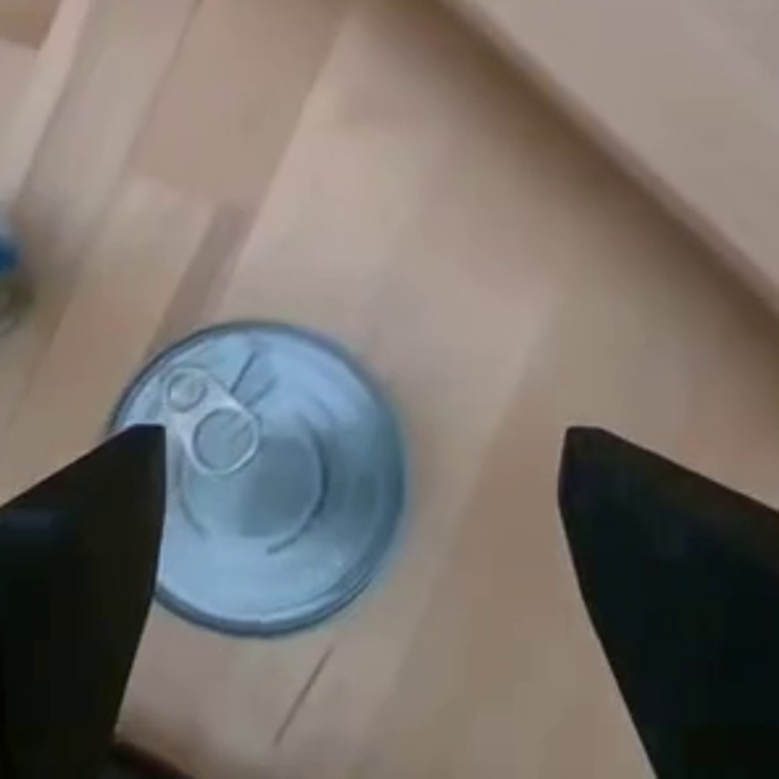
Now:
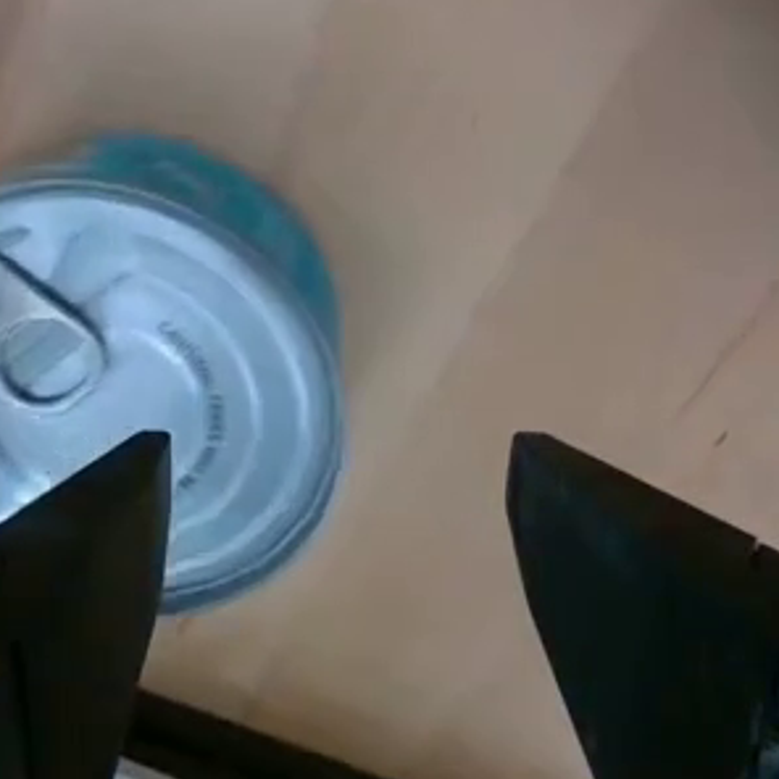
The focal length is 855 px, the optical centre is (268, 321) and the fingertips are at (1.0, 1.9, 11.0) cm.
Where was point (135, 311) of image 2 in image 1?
[283, 411]
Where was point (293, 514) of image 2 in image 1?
[350, 574]
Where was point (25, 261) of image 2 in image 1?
[220, 374]
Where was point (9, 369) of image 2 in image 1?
[200, 446]
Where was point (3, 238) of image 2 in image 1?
[209, 358]
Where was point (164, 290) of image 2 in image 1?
[301, 394]
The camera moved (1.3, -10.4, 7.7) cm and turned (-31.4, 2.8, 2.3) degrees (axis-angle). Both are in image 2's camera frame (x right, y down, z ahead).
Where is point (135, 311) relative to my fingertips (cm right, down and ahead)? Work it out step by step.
Same point in image 1: (283, 411)
Lens distortion: small
With the camera's turn undone = (283, 411) rotated by (31.4, -2.8, -2.3) degrees = (233, -85)
Disparity in y = -85 − 311 = -396 px
Pixels from centre = -85 − 321 = -406 px
Depth = (focal length × move down − pixels from centre × move ahead) ÷ disparity = (855 × (-10.4) − (-406) × 7.7) ÷ (-396) = (-8892 − (-3126.2)) ÷ (-396) = -5765.8 ÷ (-396) = 14.6 cm
Right of the camera = (x − centre x) × depth ÷ focal length = (135 − 268) × 14.6 ÷ 855 = -2.3 cm
Down from the camera = (y − centre y) × depth ÷ focal length = (311 − 321) × 14.6 ÷ 855 = -0.2 cm
From the fingertips = (right, down, depth) − fingertips = (-2.3, -0.2, 14.6) − (1.0, 1.9, 11.0) = (-3.3, -2.1, 3.6) cm
Between the fingers? no
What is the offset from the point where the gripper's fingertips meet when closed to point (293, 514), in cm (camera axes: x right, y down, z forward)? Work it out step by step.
Same point in image 1: (350, 574)
Lens distortion: small
With the camera's turn undone = (350, 574) rotated by (31.4, -2.8, -2.3) degrees = (307, 91)
Disparity in y = 91 − 514 = -423 px
Pixels from centre = 91 − 321 = -230 px
Depth = (focal length × move down − pixels from centre × move ahead) ÷ disparity = (855 × (-10.4) − (-230) × 7.7) ÷ (-423) = (-8892 − (-1771)) ÷ (-423) = -7121 ÷ (-423) = 16.8 cm
Right of the camera = (x − centre x) × depth ÷ focal length = (293 − 268) × 16.8 ÷ 855 = 0.5 cm
Down from the camera = (y − centre y) × depth ÷ focal length = (514 − 321) × 16.8 ÷ 855 = 3.8 cm
From the fingertips = (right, down, depth) − fingertips = (0.5, 3.8, 16.8) − (1.0, 1.9, 11.0) = (-0.5, 1.9, 5.8) cm
Between the fingers? no
